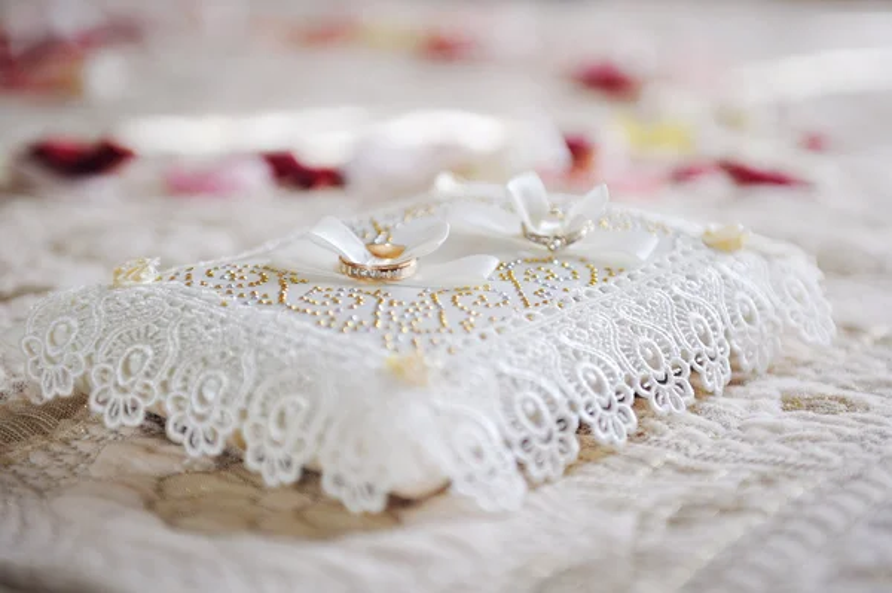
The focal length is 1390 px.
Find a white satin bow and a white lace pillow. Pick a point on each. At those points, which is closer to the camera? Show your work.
White satin bow: at (359, 253), depth ≈ 40.2 cm
White lace pillow: at (427, 352), depth ≈ 35.4 cm
Compare the depths: 35.4 < 40.2
Closer to the camera: white lace pillow
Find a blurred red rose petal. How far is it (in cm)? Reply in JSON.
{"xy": [79, 156], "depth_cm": 60.2}
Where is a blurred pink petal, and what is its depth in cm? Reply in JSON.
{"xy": [219, 177], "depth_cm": 61.9}
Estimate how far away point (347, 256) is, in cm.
39.6
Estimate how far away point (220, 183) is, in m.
0.617
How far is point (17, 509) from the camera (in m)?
0.352
